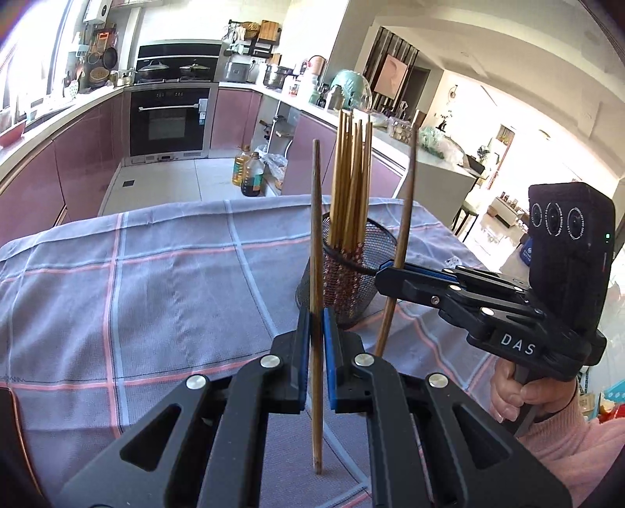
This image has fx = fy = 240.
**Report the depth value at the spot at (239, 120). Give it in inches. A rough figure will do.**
80 inches

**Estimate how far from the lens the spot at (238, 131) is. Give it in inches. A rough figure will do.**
84 inches

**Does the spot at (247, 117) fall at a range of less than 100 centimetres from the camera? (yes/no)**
no

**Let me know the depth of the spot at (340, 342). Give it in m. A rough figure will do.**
0.09 metres

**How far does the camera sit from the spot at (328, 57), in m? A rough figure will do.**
1.38 metres

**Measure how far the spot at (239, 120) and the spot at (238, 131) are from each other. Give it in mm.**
124 millimetres

